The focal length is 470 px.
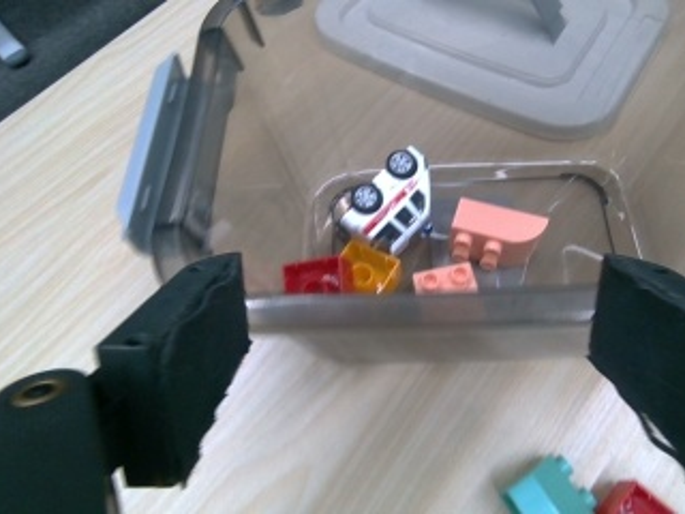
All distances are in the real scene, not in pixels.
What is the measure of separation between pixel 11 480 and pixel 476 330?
107 mm

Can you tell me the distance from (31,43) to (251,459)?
1.711m

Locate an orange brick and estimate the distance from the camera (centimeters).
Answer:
[373,264], 25.6 centimeters

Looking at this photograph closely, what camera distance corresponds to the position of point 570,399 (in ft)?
0.755

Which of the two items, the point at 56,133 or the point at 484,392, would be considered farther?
the point at 56,133

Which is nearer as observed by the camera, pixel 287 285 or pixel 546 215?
pixel 287 285

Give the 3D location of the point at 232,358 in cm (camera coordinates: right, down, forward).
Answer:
(-2.1, 1.9, 9.0)

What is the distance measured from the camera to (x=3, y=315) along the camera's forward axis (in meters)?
0.307

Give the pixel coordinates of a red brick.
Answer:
(313,277)

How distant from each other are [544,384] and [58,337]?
0.284 metres

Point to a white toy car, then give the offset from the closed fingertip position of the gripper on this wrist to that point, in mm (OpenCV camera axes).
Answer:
(390, 202), offset (8, -37, 135)

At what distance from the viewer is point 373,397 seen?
24.7 centimetres

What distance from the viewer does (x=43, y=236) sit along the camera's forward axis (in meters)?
0.330

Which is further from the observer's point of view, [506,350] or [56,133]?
[56,133]

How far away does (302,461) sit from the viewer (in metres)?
0.239

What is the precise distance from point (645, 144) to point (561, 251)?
10.0cm

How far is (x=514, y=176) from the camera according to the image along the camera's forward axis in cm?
29.0

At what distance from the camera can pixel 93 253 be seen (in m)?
0.317

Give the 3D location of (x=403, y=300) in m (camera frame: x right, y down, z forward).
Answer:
(0.018, 0.013, 0.132)

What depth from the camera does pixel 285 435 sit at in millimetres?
246
